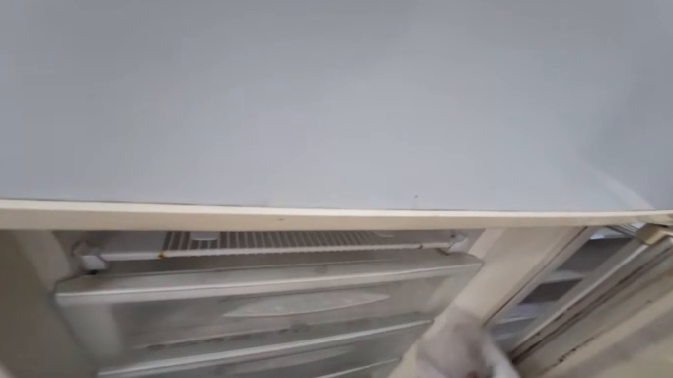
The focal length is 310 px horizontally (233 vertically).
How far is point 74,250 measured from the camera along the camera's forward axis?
229 millimetres

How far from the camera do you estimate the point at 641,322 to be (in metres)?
0.231

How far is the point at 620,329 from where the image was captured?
0.242m

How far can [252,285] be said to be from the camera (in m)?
0.249

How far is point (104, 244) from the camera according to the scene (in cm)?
25.5

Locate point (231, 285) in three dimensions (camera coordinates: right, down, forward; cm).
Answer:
(-8.7, 10.7, 24.4)

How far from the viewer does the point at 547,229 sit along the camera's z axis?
292mm

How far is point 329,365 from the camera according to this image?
1.347 ft

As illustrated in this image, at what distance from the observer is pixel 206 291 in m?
0.235

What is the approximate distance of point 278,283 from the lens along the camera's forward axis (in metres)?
0.259
